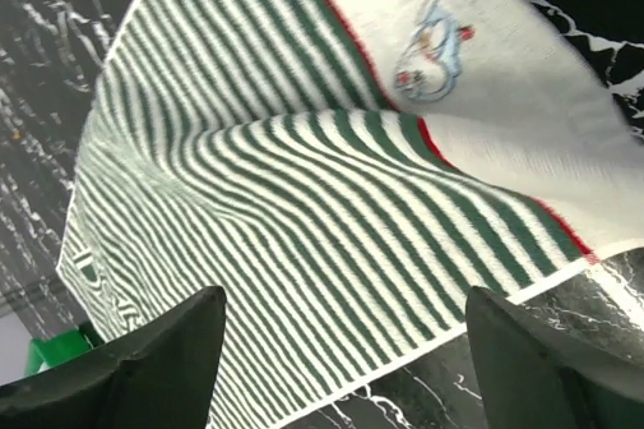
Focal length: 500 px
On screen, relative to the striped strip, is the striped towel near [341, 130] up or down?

up

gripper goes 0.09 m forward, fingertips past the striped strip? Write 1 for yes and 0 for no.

0

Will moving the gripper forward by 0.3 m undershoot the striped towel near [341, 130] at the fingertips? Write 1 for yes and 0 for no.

0

